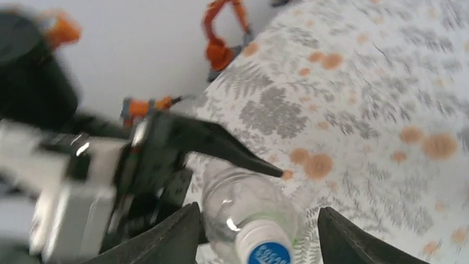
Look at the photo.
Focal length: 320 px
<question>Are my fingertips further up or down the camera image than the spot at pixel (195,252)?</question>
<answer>Up.</answer>
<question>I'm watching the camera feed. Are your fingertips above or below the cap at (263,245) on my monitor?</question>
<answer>Above.</answer>
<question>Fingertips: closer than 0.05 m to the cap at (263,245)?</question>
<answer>Yes.</answer>
